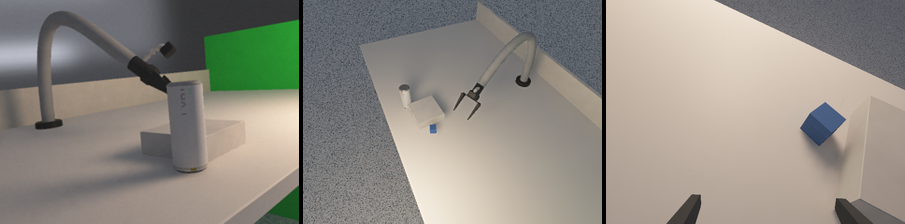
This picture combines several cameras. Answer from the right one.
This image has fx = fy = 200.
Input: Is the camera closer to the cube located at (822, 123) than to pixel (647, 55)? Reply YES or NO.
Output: YES
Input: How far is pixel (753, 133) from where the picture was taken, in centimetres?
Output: approximately 23.0 cm
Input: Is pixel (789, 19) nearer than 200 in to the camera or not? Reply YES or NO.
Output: YES
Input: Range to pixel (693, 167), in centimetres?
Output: approximately 19.3 cm
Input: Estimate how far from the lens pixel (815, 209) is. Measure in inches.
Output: approximately 7.5 in
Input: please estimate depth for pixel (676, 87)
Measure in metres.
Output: approximately 0.251 m
